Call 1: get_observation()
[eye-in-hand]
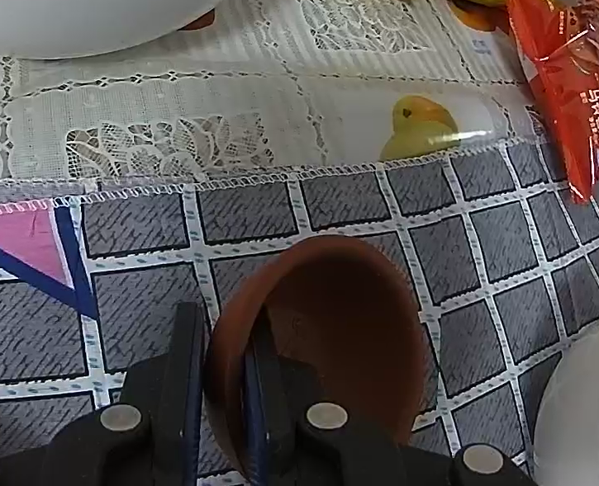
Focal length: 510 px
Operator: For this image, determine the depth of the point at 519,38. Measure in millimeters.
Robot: Roughly 255 millimeters from the viewpoint.
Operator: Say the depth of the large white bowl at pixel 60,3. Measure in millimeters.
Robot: 127 millimeters or so.
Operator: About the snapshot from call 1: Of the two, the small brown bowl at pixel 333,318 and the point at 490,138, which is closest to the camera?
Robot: The closer one is the small brown bowl at pixel 333,318.
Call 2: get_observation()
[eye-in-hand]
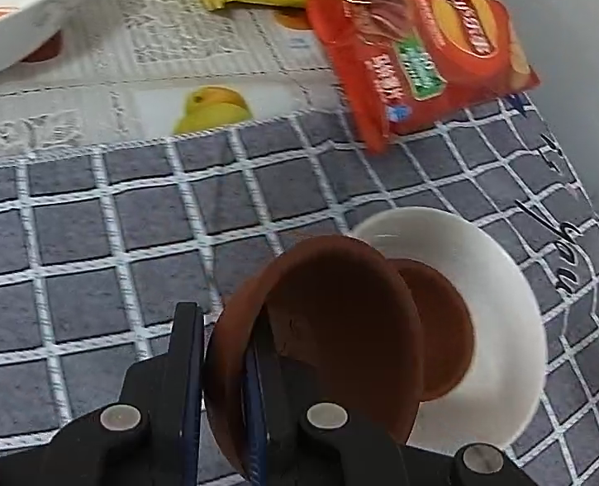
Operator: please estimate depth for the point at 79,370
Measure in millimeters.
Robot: 212 millimeters or so.
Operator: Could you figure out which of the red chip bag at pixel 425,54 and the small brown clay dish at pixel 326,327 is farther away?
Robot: Looks like the red chip bag.
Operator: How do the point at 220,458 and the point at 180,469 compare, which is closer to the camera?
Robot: The point at 180,469 is closer.
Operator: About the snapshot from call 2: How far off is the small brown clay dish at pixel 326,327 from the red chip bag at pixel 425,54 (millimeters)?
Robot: Best guess: 243 millimeters.
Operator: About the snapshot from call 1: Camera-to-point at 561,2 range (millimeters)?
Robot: I'd estimate 243 millimeters.
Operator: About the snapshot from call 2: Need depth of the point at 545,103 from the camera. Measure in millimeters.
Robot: 540 millimeters or so.
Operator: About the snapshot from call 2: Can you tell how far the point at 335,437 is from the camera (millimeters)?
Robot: The depth is 77 millimeters.
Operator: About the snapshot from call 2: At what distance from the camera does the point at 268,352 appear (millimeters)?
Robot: The depth is 103 millimeters.
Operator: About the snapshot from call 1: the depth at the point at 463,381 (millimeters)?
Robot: The point at 463,381 sits about 201 millimeters away.
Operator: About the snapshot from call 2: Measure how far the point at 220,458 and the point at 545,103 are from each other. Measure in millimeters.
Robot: Best guess: 528 millimeters.
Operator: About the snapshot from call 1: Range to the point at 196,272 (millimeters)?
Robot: Its depth is about 173 millimeters.
